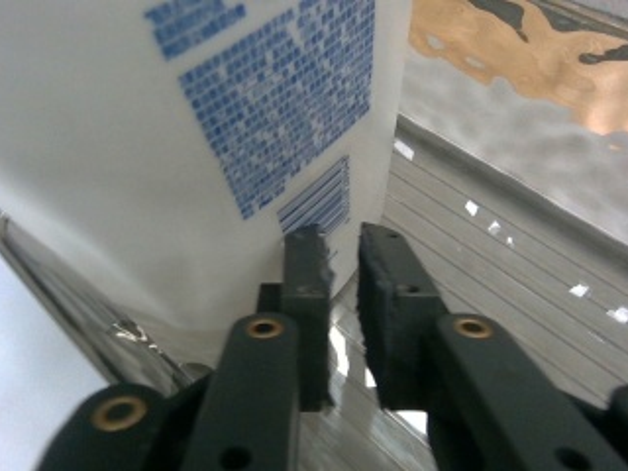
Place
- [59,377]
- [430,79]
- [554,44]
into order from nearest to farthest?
[554,44], [59,377], [430,79]

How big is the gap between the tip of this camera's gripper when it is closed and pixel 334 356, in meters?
0.055

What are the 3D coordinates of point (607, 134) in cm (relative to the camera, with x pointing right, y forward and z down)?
(9.7, 14.2, -3.3)

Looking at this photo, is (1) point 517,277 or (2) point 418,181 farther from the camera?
(2) point 418,181

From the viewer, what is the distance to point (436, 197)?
182 millimetres

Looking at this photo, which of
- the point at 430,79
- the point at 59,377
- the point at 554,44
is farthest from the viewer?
the point at 430,79

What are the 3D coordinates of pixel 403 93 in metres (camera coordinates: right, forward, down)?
(0.040, 0.194, -0.064)

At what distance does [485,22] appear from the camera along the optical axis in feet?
0.469

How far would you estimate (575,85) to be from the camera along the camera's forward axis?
0.137 metres

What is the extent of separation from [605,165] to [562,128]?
0.065 ft

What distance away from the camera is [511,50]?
14.3 centimetres

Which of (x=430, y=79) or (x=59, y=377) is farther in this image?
(x=430, y=79)

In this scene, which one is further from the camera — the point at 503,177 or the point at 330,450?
the point at 503,177

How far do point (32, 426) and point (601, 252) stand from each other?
221mm

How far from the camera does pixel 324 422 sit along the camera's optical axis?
143 mm

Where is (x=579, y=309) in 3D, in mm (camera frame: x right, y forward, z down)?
(97, 157, 27)

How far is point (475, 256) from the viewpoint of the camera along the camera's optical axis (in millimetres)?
169

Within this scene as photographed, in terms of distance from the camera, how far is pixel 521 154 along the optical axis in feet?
0.567

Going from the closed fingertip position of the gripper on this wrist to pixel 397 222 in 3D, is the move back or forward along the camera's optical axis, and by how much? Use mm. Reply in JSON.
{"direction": "forward", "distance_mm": 65}

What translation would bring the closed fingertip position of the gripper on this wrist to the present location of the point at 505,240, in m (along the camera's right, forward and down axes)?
(0.070, 0.059, -0.004)

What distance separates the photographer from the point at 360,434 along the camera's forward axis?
5.58 inches

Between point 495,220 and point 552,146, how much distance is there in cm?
3.5

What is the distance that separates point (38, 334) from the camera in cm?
16.4

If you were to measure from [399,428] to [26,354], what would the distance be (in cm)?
14.2

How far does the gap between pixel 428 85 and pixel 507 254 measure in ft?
0.251

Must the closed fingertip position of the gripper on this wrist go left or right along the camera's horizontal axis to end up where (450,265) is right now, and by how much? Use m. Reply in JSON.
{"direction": "right", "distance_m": 0.047}

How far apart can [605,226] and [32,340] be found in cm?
22.9
